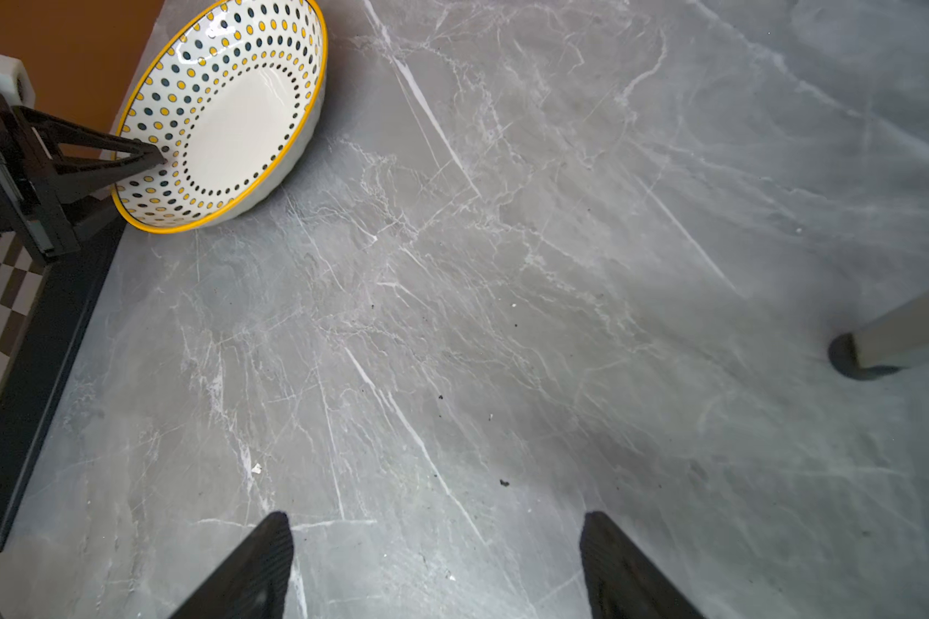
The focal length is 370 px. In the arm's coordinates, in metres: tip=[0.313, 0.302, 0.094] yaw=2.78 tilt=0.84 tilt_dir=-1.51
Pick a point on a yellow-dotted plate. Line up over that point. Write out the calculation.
Yellow-dotted plate: at (225, 104)
Going straight down, the gripper lands at: (519, 494)
Gap right in the image ≈ -0.238 m
Gap up in the image ≈ 0.280 m
Image right, in the arm's axes = (cos(yaw), sin(yaw)) = (cos(2.78), sin(2.78)) = (-0.935, 0.354)
Image up, in the arm's axes = (-sin(yaw), cos(yaw)) = (-0.354, -0.935)
Move = gap right * image right + gap up * image up = -0.238 * (-0.935, 0.354) + 0.280 * (-0.354, -0.935) = (0.123, -0.346) m
Target = tip + move = (0.313, 0.302) + (0.123, -0.346) = (0.436, -0.044) m
Distance to move = sqrt(0.123^2 + (-0.346)^2) = 0.367 m
Already lined up (within 0.02 m)? 0.367 >= 0.02, so no
